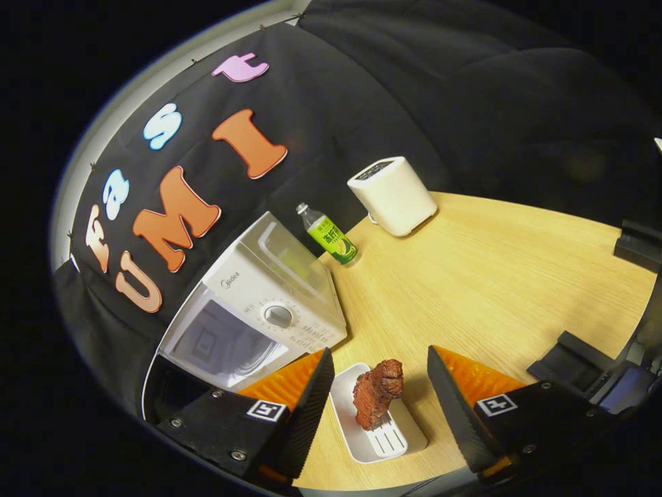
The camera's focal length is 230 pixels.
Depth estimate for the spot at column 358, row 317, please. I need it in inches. ~15.8 in
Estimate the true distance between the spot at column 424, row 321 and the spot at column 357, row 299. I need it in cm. ~18.0 cm
